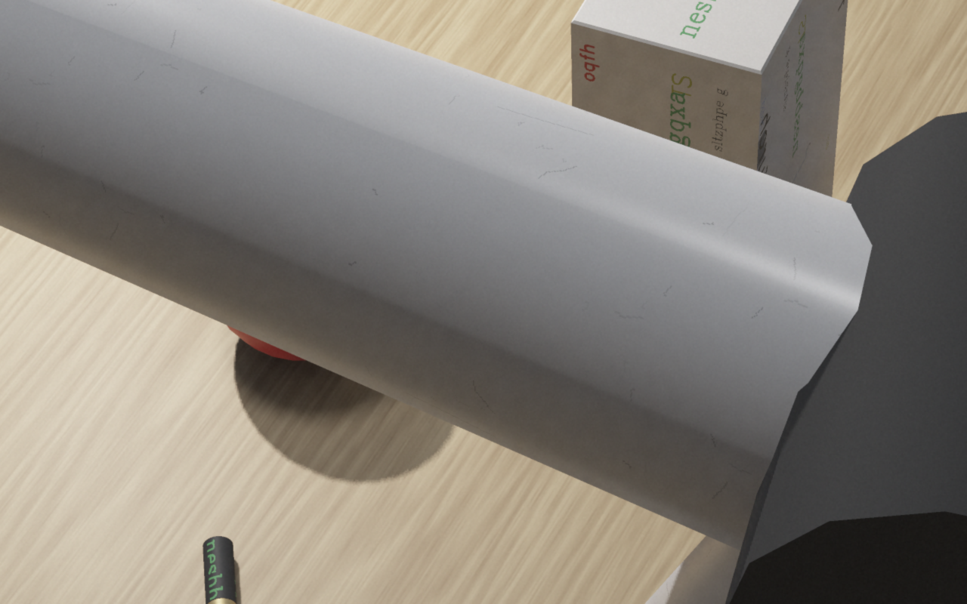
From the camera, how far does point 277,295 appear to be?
1.776 feet

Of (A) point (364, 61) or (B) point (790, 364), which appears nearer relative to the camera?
(B) point (790, 364)

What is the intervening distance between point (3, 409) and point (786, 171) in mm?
295

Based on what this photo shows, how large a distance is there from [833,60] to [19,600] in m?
0.34

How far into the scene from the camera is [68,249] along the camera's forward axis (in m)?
0.59

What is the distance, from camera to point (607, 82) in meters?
0.93

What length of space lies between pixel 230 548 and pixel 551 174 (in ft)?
1.58

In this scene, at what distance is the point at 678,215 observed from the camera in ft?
1.63

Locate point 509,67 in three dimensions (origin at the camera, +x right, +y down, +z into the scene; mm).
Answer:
(10, -94, 1138)

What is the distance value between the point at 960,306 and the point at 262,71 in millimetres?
157

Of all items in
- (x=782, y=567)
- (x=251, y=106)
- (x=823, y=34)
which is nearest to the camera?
(x=782, y=567)

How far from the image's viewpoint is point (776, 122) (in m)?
0.94

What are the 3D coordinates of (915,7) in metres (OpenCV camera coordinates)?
(0.176, -0.120, 1.154)

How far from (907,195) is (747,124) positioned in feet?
1.43

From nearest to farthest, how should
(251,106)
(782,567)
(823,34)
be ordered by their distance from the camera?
(782,567) → (251,106) → (823,34)

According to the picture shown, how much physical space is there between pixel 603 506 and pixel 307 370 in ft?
0.41

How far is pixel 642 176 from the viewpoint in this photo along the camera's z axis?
50.7 cm

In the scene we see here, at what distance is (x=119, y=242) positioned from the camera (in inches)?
22.29

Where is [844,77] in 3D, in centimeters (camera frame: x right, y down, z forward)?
(14.4, -8.9, 112.8)

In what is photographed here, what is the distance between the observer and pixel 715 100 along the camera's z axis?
91.8 cm

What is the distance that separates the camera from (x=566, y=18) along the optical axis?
115.7cm

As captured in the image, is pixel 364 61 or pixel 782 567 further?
pixel 364 61

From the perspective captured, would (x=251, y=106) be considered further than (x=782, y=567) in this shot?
Yes
